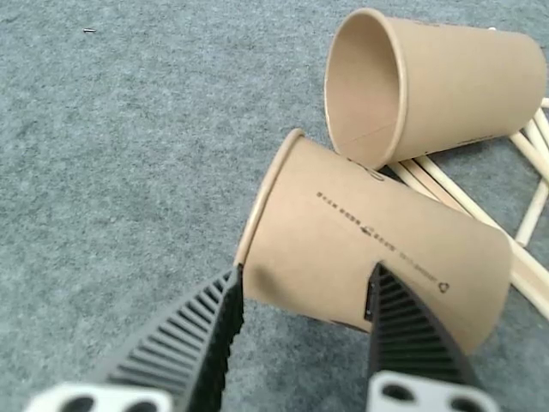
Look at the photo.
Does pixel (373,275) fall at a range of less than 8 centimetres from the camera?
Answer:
no
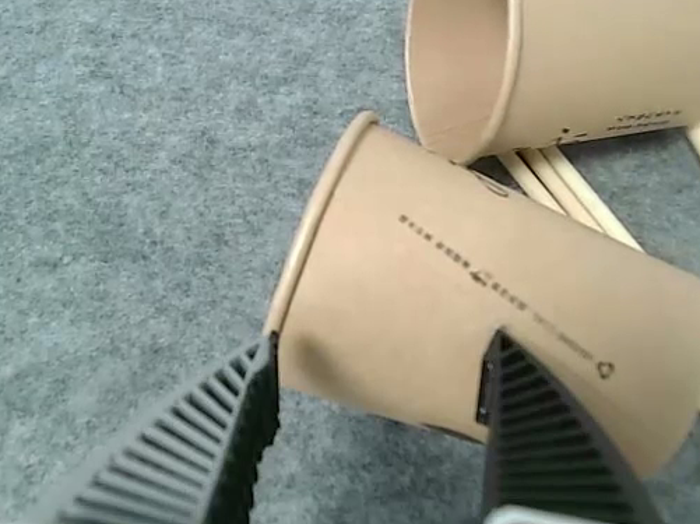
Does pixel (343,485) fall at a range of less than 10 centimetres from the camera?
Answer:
no
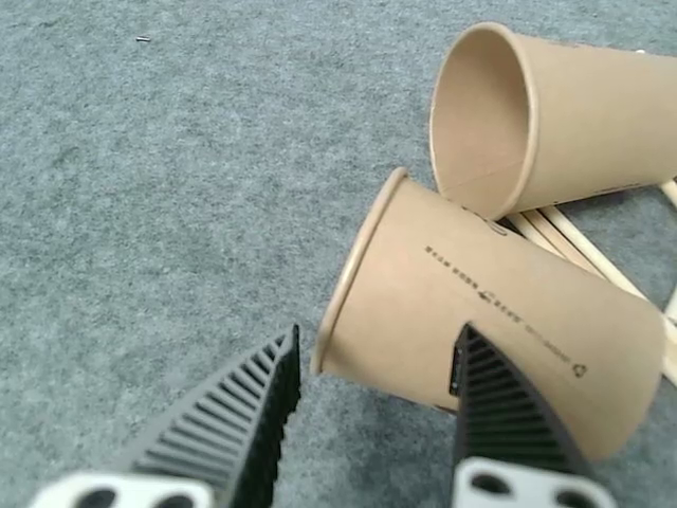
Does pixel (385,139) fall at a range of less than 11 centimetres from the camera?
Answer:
no
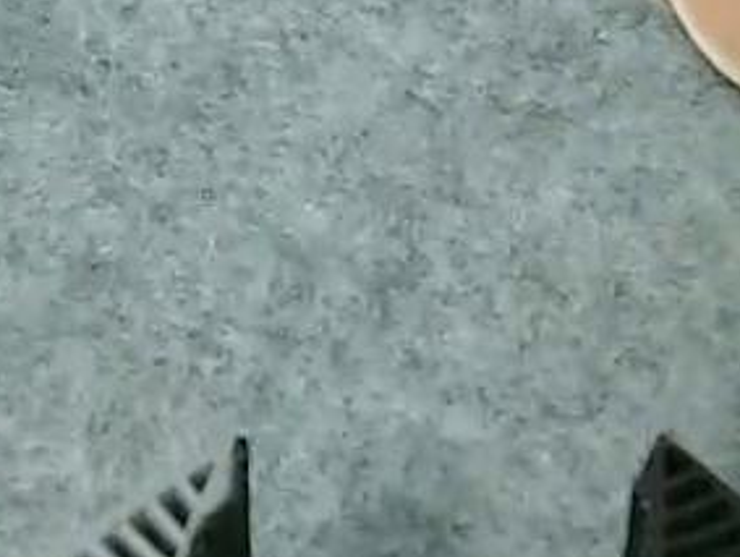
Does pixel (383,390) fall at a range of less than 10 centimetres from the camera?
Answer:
no
